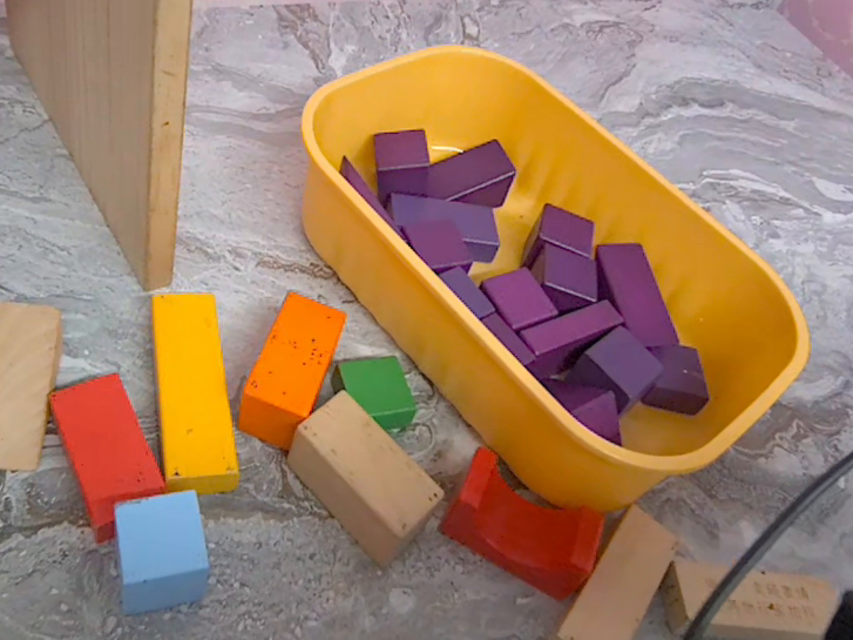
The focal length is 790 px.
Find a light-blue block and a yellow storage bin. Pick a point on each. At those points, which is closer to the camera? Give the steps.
Light-blue block: pixel (162, 526), depth ≈ 28.7 cm
Yellow storage bin: pixel (467, 95), depth ≈ 46.8 cm
Depths: 28.7 < 46.8
Closer: light-blue block
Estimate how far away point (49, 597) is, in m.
0.29
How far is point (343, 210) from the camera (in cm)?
37.3
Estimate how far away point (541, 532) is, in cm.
33.4
